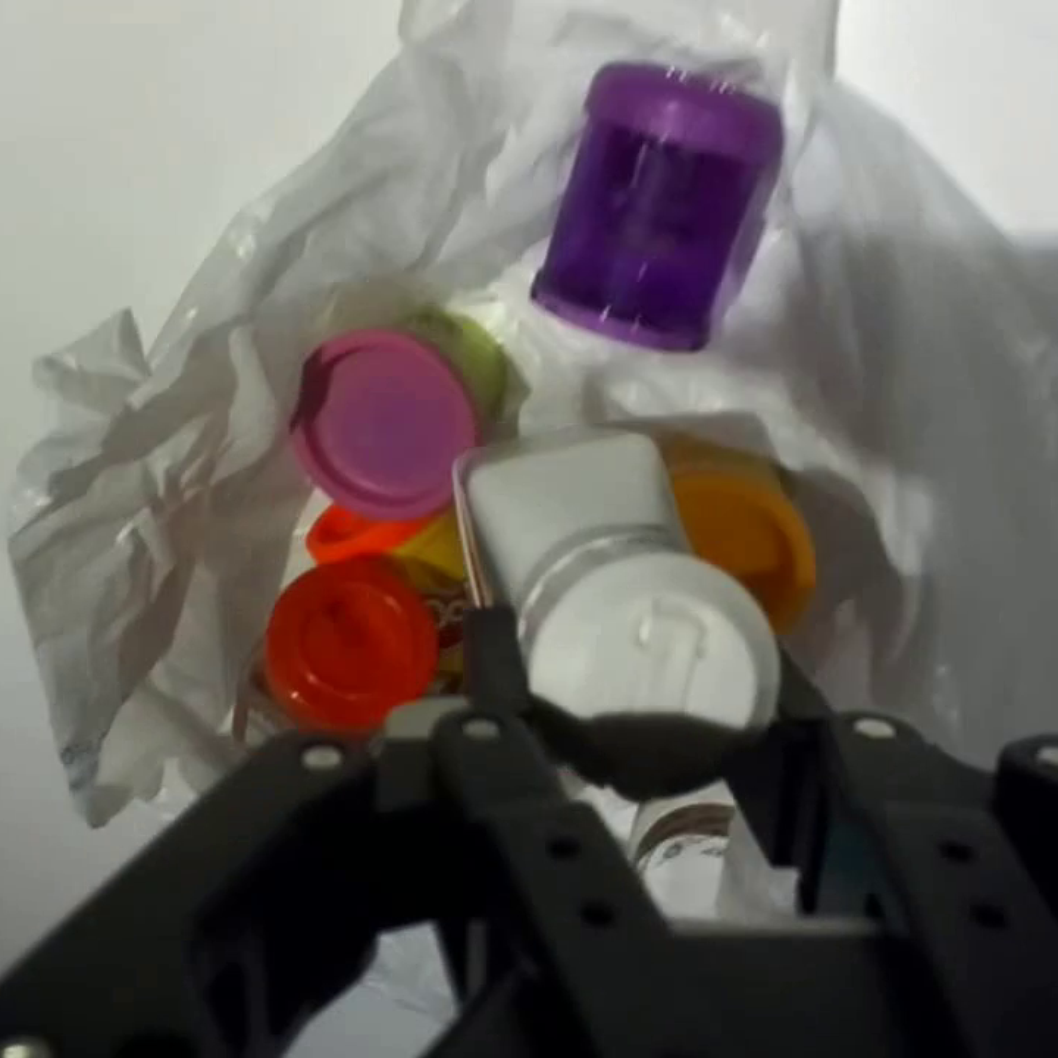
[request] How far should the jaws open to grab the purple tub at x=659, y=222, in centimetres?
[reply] It's about 4.8 cm across.
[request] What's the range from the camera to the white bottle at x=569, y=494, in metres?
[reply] I'd say 0.175 m.
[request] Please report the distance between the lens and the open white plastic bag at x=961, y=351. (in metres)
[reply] 0.270 m, roughly.
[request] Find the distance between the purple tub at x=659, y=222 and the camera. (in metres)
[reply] The camera is 0.246 m from the purple tub at x=659, y=222.
